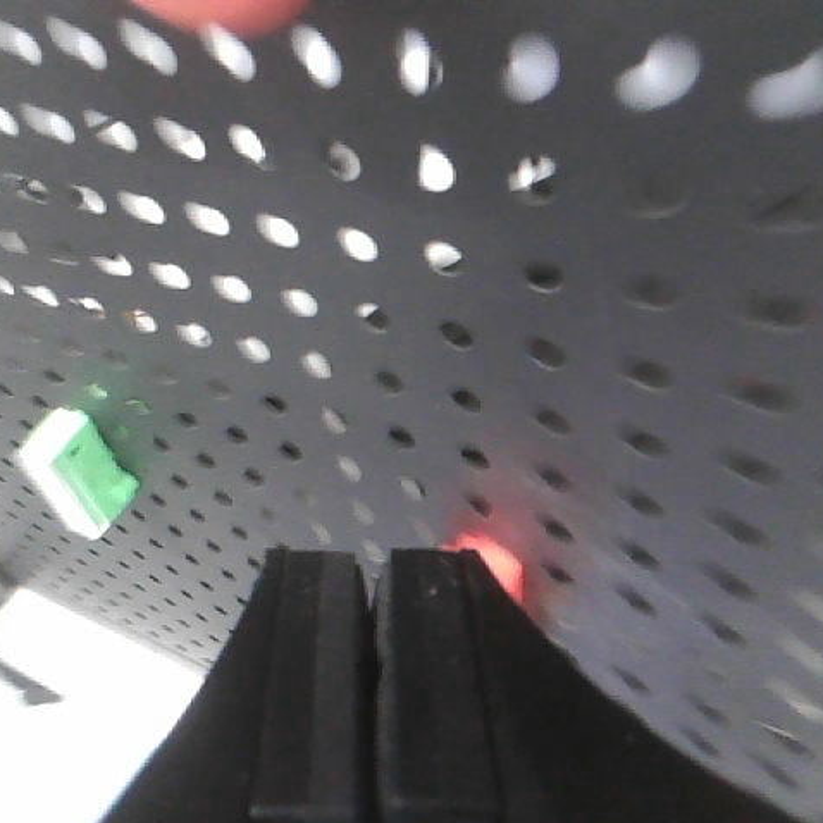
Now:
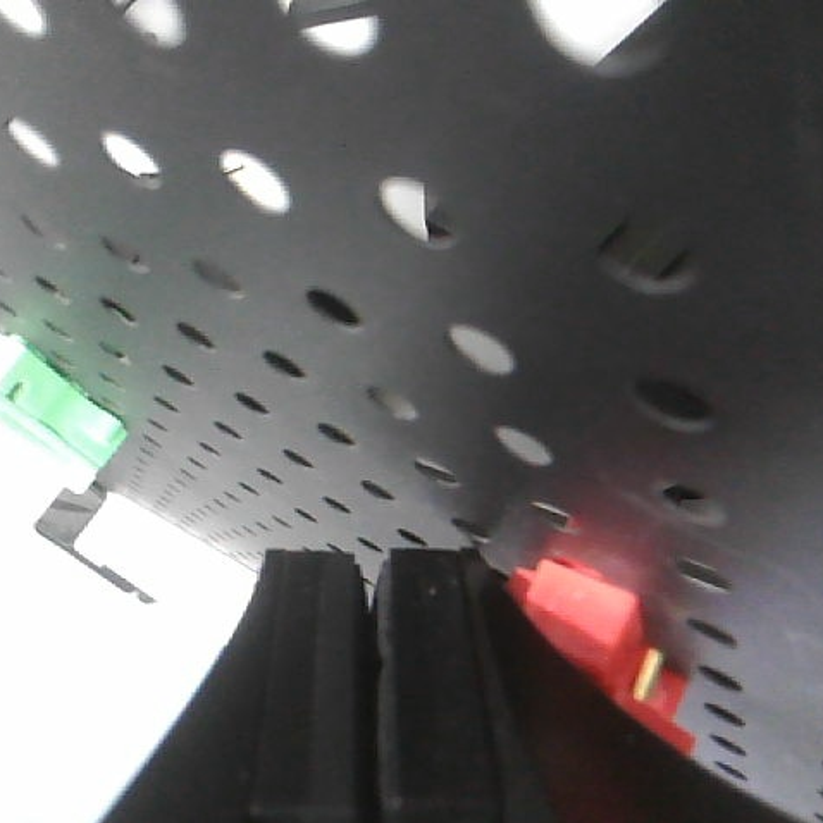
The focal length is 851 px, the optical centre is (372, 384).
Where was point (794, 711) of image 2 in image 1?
[598, 627]
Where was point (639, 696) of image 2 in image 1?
hidden
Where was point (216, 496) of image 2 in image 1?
[181, 553]
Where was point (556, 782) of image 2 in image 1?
on the gripper
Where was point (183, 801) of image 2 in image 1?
on the gripper
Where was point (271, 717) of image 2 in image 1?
on the gripper
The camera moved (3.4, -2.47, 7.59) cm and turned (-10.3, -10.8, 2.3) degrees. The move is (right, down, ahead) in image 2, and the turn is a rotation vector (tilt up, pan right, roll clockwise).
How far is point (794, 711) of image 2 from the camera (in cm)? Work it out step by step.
Same point in image 1: (598, 627)
Lens distortion: small
Corrected for the turn = (598, 627) rotated by (10.3, 10.8, -2.3) degrees = (777, 466)
Shift in y = 466 - 711 = -245 px
Pixels from centre = 466 - 384 = 82 px
Depth = (focal length * move down - pixels from centre * move ahead) / shift = (851 * (-2.47) - 82 * 7.59) / (-245) = (-2101.97 - 622.38) / (-245) = -2724.35 / (-245) = 11.1 cm
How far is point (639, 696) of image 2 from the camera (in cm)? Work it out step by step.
Same point in image 1: hidden, so can't triangulate
Depth ~ 11.5 cm
